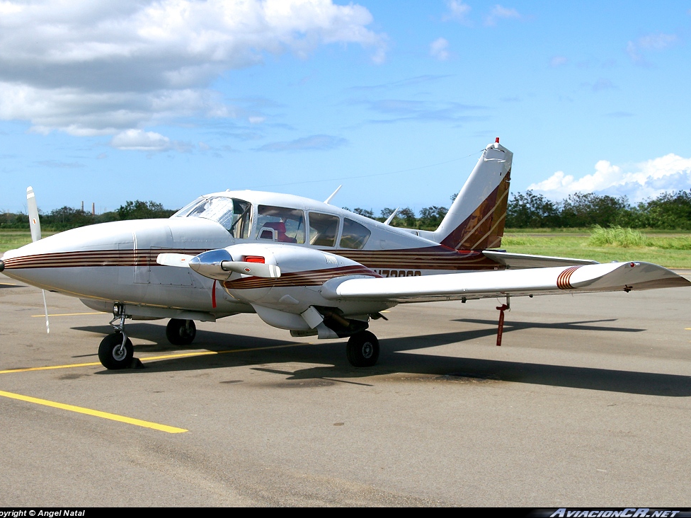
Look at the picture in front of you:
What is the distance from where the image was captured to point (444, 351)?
1110 cm

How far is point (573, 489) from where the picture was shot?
4616mm

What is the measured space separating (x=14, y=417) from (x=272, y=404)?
2543 mm

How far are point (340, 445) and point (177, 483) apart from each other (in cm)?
154

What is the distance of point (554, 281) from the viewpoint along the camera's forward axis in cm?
753

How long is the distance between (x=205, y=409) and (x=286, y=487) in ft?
8.28

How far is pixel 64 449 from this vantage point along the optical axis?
5364 millimetres

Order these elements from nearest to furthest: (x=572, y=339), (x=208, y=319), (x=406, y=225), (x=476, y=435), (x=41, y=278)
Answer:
(x=476, y=435) < (x=41, y=278) < (x=208, y=319) < (x=572, y=339) < (x=406, y=225)

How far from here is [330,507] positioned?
4230mm

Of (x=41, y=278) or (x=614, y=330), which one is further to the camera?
(x=614, y=330)

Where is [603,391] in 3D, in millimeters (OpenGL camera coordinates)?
(3091, -1590, -7954)

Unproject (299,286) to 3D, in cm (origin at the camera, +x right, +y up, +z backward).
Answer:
(-63, -37, -901)

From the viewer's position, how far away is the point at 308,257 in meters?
9.16

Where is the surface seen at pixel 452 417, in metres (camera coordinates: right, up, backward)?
(1.08, -1.60, -6.69)

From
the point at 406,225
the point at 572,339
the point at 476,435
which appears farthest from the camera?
the point at 406,225

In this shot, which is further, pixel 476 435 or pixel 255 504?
pixel 476 435

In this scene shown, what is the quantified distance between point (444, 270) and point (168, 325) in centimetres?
520

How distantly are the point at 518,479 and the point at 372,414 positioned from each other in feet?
7.25

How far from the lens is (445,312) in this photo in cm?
1700

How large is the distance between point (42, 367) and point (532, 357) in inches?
286

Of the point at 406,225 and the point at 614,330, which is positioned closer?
the point at 614,330

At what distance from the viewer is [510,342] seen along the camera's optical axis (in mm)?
12082

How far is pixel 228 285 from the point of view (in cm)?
887
